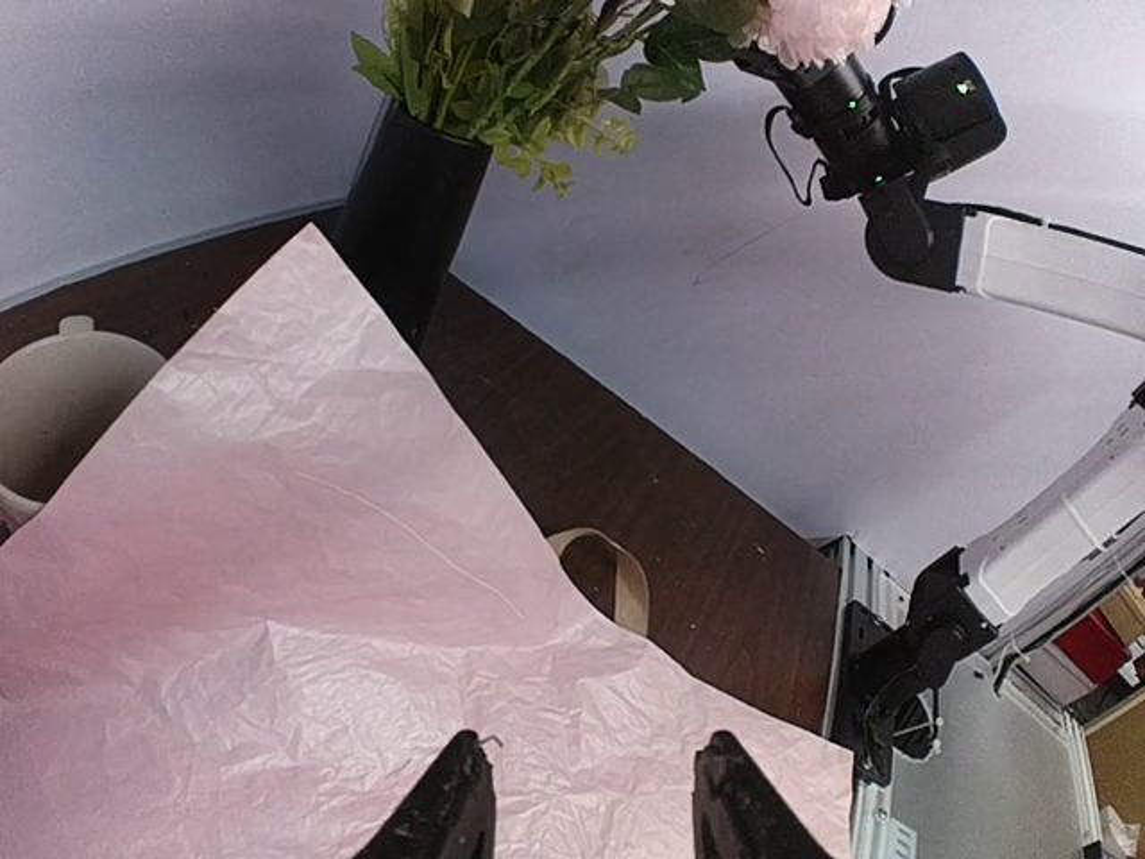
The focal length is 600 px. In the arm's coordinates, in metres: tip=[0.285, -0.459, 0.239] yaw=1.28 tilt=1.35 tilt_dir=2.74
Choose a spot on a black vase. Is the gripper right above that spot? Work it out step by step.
Black vase: at (419, 179)
Spot straight below the gripper: below the picture
Gap right in the picture: about -0.104 m
Gap up in the picture: about 0.320 m
Picture right, in the arm's axes = (cos(yaw), sin(yaw)) = (cos(1.28), sin(1.28)) = (0.287, 0.958)
Picture up, in the arm's axes = (-sin(yaw), cos(yaw)) = (-0.958, 0.287)
Move = gap right * picture right + gap up * picture up = -0.104 * (0.287, 0.958) + 0.320 * (-0.958, 0.287) = (-0.336, -0.008) m
New position = tip + move = (0.285, -0.459) + (-0.336, -0.008) = (-0.051, -0.467) m
Length of the move = sqrt((-0.336)^2 + (-0.008)^2) = 0.336 m
Lined up (within 0.02 m)? 0.336 >= 0.02, so no
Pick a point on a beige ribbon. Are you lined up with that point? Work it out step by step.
Beige ribbon: at (634, 595)
Spot straight below the gripper: below the picture
Gap right in the picture: about 0.143 m
Gap up in the picture: about 0.233 m
Picture right, in the arm's axes = (cos(yaw), sin(yaw)) = (cos(1.28), sin(1.28)) = (0.287, 0.958)
Picture up, in the arm's axes = (-sin(yaw), cos(yaw)) = (-0.958, 0.287)
Move = gap right * picture right + gap up * picture up = 0.143 * (0.287, 0.958) + 0.233 * (-0.958, 0.287) = (-0.182, 0.204) m
New position = tip + move = (0.285, -0.459) + (-0.182, 0.204) = (0.103, -0.255) m
Length of the move = sqrt((-0.182)^2 + 0.204^2) = 0.273 m
Lined up (within 0.02 m)? 0.273 >= 0.02, so no
